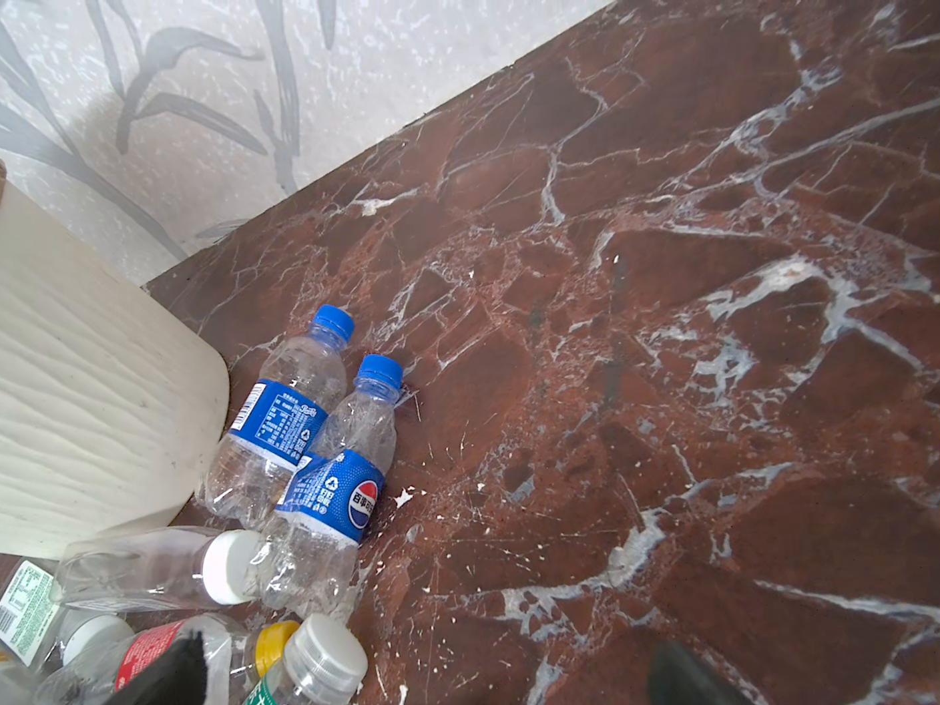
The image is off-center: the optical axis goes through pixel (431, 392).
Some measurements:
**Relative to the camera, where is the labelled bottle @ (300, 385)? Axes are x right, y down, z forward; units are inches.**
[-3.2, -0.5, 12.2]

